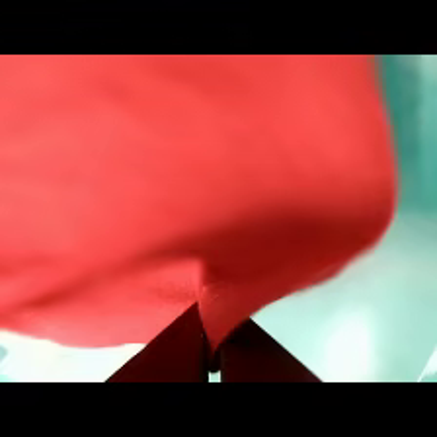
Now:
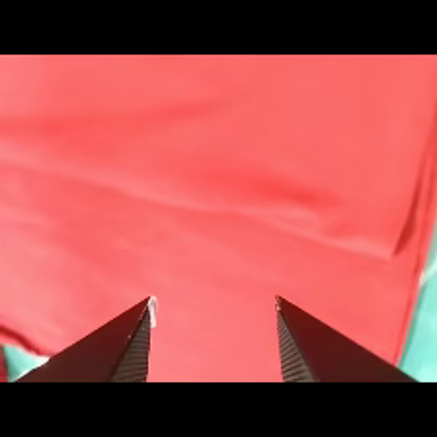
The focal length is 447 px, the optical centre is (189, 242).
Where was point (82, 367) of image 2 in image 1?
on the gripper
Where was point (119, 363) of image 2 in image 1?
on the gripper
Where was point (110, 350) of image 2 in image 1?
on the gripper
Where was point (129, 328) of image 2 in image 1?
on the gripper
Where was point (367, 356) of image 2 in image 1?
on the gripper
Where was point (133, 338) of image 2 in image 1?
on the gripper
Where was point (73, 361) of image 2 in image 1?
on the gripper
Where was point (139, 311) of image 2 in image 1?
on the gripper
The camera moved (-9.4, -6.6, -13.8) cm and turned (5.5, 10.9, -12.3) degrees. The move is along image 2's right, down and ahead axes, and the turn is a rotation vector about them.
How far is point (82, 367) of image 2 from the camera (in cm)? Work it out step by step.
Same point in image 1: it moves with the camera, so can't triangulate
Depth ≈ 11.1 cm
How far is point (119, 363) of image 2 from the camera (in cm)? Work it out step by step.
Same point in image 1: it moves with the camera, so can't triangulate
Depth ≈ 12.5 cm
